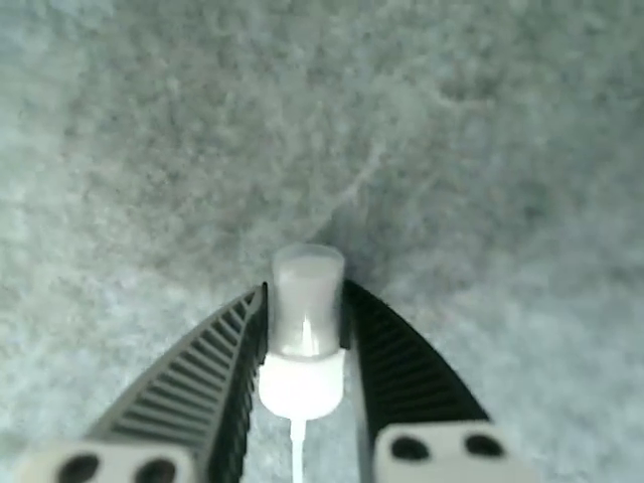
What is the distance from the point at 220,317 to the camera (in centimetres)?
11.6

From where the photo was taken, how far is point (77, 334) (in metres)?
0.157

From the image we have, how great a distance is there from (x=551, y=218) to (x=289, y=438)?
114 millimetres

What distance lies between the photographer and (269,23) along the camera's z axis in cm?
11.4

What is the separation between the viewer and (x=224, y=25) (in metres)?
0.116

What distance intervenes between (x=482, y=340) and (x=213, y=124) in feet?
0.337

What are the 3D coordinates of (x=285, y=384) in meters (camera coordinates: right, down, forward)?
(-0.010, 0.040, 0.130)

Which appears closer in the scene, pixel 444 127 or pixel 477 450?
pixel 477 450

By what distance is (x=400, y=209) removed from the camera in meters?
0.129

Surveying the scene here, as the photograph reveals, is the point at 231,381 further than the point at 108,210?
No

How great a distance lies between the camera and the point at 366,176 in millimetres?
127

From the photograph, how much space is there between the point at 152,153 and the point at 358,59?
64 mm

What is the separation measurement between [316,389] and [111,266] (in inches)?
3.00

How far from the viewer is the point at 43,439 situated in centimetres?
17.6

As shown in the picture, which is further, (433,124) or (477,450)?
(433,124)

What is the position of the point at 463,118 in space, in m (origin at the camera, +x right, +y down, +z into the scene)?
(0.037, -0.033, 0.118)

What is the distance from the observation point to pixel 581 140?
4.53 inches

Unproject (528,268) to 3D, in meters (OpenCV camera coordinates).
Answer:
(0.060, 0.007, 0.131)

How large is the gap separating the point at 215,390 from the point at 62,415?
0.372 feet

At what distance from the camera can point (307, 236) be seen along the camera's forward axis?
0.444 ft

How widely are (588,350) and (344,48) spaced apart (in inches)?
4.45
